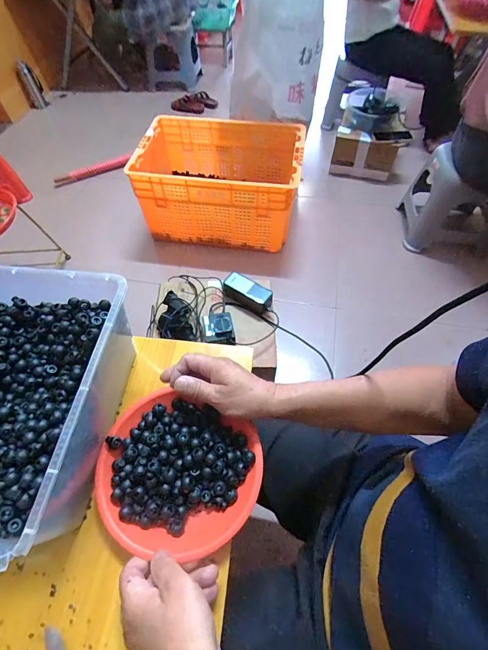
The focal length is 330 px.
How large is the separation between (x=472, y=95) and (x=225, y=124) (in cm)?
81.9

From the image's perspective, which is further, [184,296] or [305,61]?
[305,61]

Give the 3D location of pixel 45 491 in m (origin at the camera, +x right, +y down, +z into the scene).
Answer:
(-0.169, 0.141, 0.281)

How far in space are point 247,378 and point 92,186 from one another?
1.485 metres

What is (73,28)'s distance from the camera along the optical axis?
1.810 meters

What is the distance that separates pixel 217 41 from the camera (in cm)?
223.6

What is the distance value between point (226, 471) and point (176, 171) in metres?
1.352

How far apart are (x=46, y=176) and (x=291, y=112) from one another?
1.116m

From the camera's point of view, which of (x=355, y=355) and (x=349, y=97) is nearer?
(x=355, y=355)

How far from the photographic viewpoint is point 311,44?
3.876 feet

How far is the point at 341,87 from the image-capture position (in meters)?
1.726

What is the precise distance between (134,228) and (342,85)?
130.6 cm

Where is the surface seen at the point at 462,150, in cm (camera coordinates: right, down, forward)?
(68.5, -54.7, 103.5)

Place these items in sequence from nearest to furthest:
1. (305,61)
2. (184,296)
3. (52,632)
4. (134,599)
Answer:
(134,599) < (52,632) < (184,296) < (305,61)

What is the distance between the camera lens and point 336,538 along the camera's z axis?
0.414m

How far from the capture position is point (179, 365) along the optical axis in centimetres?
42.4

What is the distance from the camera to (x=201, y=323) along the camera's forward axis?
81.9 centimetres

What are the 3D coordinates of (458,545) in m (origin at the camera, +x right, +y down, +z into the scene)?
(0.154, 0.159, 0.238)

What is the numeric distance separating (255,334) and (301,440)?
34.5 cm

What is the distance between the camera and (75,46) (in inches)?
74.32

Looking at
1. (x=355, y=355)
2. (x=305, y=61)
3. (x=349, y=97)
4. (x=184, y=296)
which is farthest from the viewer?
(x=349, y=97)

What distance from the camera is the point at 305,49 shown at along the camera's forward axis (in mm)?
1160

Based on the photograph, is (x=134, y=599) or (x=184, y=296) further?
(x=184, y=296)
